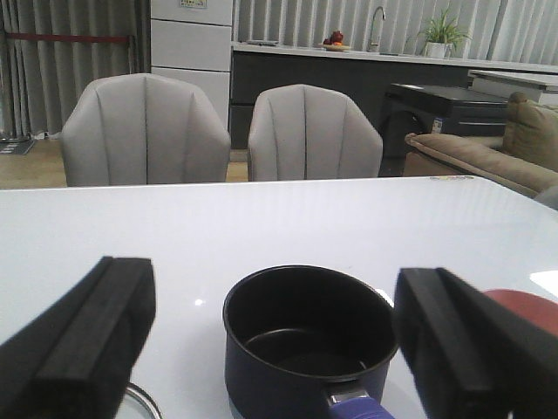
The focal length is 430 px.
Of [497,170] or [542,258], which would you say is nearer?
[542,258]

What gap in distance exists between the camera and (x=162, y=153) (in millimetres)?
1339

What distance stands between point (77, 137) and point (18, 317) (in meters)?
0.771

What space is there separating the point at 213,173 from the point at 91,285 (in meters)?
1.246

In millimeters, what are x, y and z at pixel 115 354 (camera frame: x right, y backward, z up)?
(-30, -79, -30)

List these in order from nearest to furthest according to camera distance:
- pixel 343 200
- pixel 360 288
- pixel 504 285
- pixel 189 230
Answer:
pixel 360 288 < pixel 504 285 < pixel 189 230 < pixel 343 200

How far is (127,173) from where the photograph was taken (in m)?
1.313

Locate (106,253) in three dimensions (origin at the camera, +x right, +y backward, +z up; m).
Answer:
(-0.260, -0.647, -0.096)

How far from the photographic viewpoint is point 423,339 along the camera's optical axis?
0.087 metres

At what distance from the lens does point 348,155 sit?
1450 mm

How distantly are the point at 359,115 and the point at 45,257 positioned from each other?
1078mm

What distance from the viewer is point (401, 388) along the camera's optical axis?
44.2 cm

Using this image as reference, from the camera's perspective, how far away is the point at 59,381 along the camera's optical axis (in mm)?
67

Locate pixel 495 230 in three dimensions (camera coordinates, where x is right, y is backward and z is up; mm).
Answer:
(427, -853, -81)

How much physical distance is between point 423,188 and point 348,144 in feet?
1.431

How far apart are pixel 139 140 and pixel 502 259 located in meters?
1.034

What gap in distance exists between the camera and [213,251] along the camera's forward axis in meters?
0.677

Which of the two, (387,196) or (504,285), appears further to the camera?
(387,196)

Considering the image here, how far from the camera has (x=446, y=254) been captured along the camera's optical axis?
74.0cm

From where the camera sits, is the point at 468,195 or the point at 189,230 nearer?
the point at 189,230

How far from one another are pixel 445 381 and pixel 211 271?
568 millimetres

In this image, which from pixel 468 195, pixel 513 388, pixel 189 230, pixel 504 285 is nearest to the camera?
pixel 513 388

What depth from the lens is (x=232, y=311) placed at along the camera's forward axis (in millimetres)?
434
